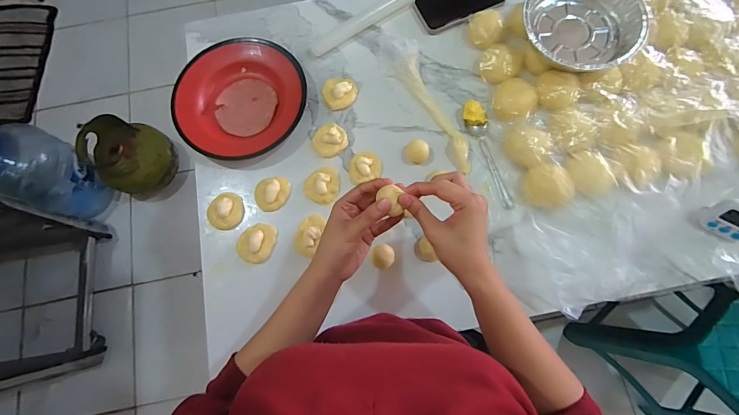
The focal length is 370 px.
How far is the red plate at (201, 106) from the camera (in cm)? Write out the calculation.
Opposite edges: (170, 99), (306, 99)
Real size ≈ 21.9 cm
Apparent size = 306 - 170 = 136 px
Depth = focal length * real size / apparent size = 370 * 21.9 / 136 = 59.6 cm
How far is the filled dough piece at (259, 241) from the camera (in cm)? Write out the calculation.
Opposite edges: (236, 244), (276, 244)
Real size ≈ 5.8 cm
Apparent size = 276 - 236 = 40 px
Depth = focal length * real size / apparent size = 370 * 5.8 / 40 = 53.6 cm
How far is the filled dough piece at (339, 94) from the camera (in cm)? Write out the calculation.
Opposite edges: (321, 93), (357, 93)
Real size ≈ 5.9 cm
Apparent size = 357 - 321 = 36 px
Depth = focal length * real size / apparent size = 370 * 5.9 / 36 = 60.6 cm
